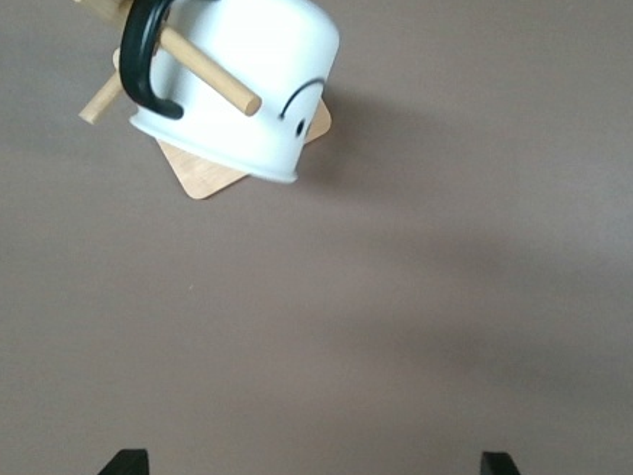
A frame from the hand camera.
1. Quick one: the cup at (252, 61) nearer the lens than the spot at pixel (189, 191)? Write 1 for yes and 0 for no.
1
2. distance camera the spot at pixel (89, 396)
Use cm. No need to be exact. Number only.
60
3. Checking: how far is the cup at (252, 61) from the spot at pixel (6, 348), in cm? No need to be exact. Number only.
48
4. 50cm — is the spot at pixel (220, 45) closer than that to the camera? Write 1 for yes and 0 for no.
1
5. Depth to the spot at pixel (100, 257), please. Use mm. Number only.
586
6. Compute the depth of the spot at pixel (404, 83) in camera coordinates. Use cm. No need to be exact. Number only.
56
